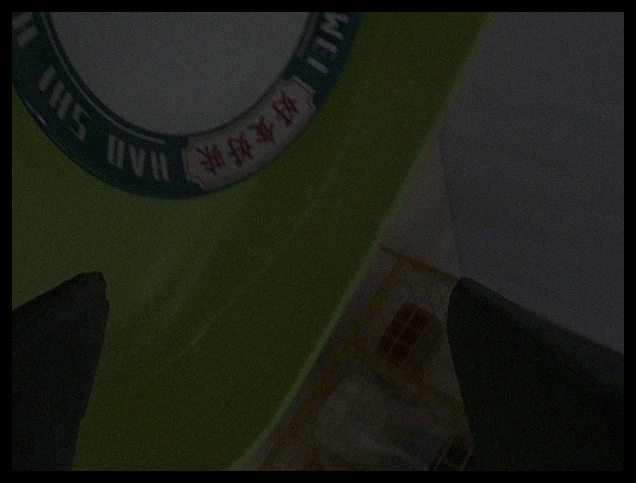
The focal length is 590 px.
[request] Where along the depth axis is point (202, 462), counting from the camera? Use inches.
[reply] about 10.9 in
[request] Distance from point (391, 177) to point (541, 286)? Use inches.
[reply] about 13.9 in
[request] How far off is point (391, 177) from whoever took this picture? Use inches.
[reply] about 12.6 in
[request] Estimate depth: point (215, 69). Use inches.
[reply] about 10.6 in
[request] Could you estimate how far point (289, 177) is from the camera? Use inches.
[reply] about 13.2 in
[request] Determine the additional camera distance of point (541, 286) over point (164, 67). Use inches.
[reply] about 14.4 in
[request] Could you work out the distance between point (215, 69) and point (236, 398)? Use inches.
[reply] about 6.6 in
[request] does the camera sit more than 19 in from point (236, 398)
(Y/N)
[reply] N
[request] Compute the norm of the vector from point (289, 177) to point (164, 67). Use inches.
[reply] about 4.3 in
